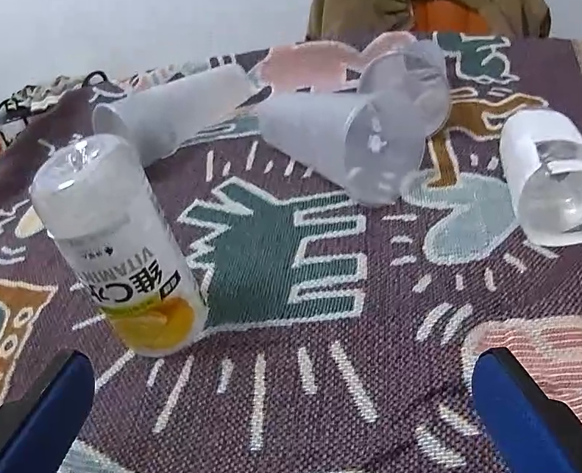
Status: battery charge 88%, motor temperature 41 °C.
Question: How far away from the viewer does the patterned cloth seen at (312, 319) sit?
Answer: It's roughly 10.8 in from the lens.

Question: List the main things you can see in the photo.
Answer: Vitamin drink bottle, translucent cups, clear container, patterned cloth

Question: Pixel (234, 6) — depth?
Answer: Approximately 66.7 in.

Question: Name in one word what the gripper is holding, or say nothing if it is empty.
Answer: Nothing

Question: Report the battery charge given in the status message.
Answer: 88%

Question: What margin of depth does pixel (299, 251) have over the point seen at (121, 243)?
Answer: About 4.2 in.

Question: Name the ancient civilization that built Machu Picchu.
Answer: The Inca

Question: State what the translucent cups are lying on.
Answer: A patterned cloth

